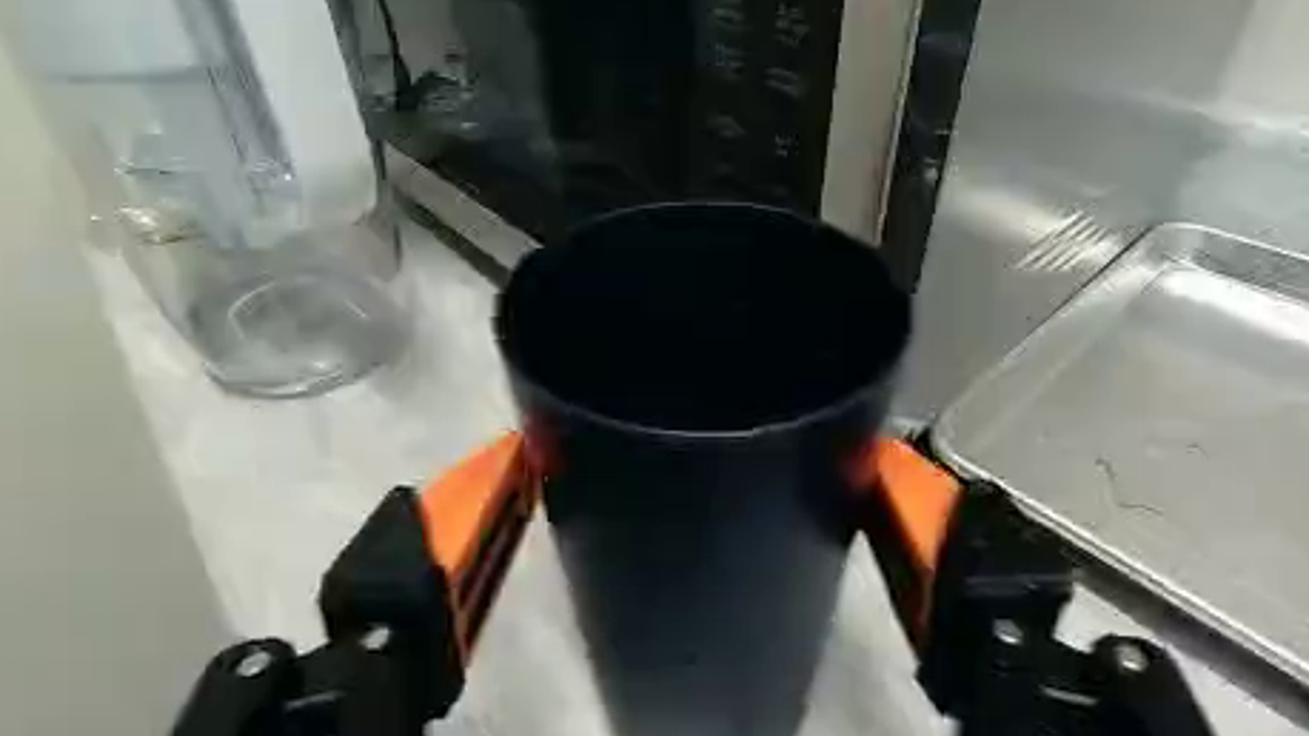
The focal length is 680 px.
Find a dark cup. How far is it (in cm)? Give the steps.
Location: (702, 352)
Endpoints: (605, 704), (733, 203)
Span in pixels = √((733 - 605)² + (704 - 203)²) = 517 px
Physical span ≈ 14.2 cm
Distance from the camera = focal length × physical span / span in pixels = 680 × 14.2 / 517 = 18.7 cm
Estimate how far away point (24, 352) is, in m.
0.61
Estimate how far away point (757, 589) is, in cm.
14.0
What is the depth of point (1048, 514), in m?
0.27
